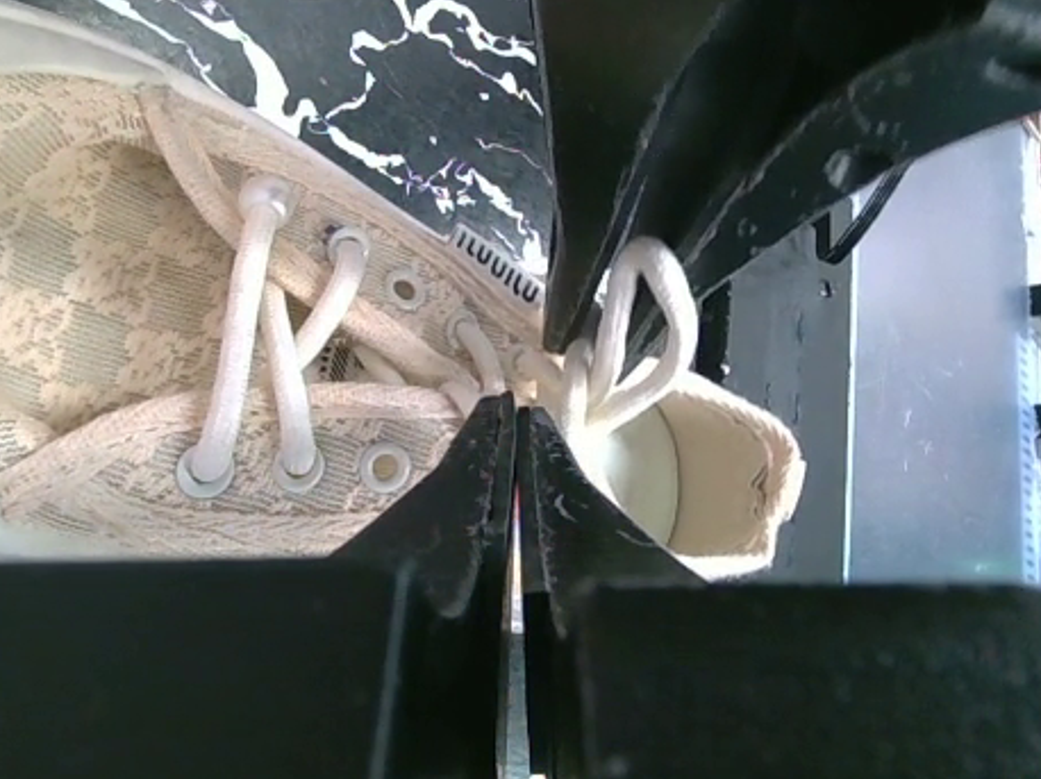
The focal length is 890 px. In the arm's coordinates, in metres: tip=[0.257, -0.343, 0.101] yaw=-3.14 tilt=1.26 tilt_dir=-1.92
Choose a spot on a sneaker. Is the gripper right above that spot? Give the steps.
Sneaker: at (112, 323)
Going straight down, the gripper lands at: (252, 449)
Error right in the image ≈ -0.048 m
Error up in the image ≈ 0.017 m
Image right, in the arm's axes = (cos(yaw), sin(yaw)) = (cos(-3.14), sin(-3.14)) = (-1.000, -0.002)
Image up, in the arm's axes = (-sin(yaw), cos(yaw)) = (0.002, -1.000)
Move = error right × image right + error up × image up = -0.048 × (-1.000, -0.002) + 0.017 × (0.002, -1.000) = (0.048, -0.017) m
New position = tip + move = (0.257, -0.343) + (0.048, -0.017) = (0.305, -0.360) m
Length of the move = √(0.048² + (-0.017)²) = 0.051 m
Lined up (within 0.02 m)? 0.051 ≥ 0.02, so no
